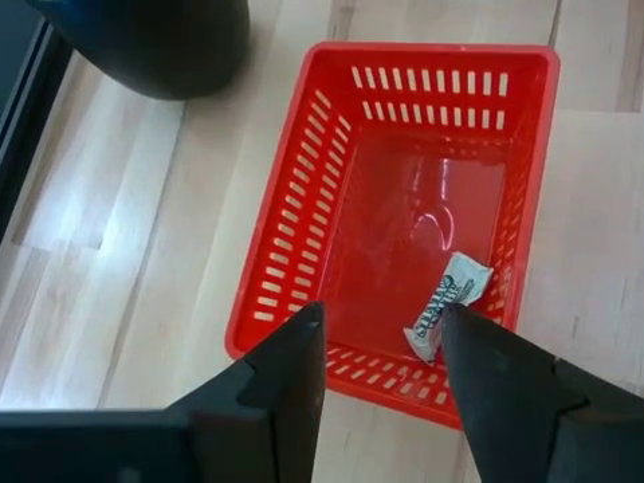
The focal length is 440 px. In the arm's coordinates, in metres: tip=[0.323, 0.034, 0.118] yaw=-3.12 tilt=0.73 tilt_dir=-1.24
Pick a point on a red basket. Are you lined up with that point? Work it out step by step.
Red basket: at (405, 175)
Going straight down, the gripper lands at: (427, 355)
Gap right in the image: about -0.005 m
Gap up in the image: about 0.096 m
Image right, in the arm's axes = (cos(yaw), sin(yaw)) = (cos(-3.12), sin(-3.12)) = (-1.000, -0.022)
Image up, in the arm's axes = (-sin(yaw), cos(yaw)) = (0.022, -1.000)
Move = gap right * image right + gap up * image up = -0.005 * (-1.000, -0.022) + 0.096 * (0.022, -1.000) = (0.007, -0.096) m
New position = tip + move = (0.323, 0.034) + (0.007, -0.096) = (0.330, -0.062) m
Distance to move = sqrt(0.007^2 + (-0.096)^2) = 0.096 m
Lined up (within 0.02 m)? 0.096 >= 0.02, so no
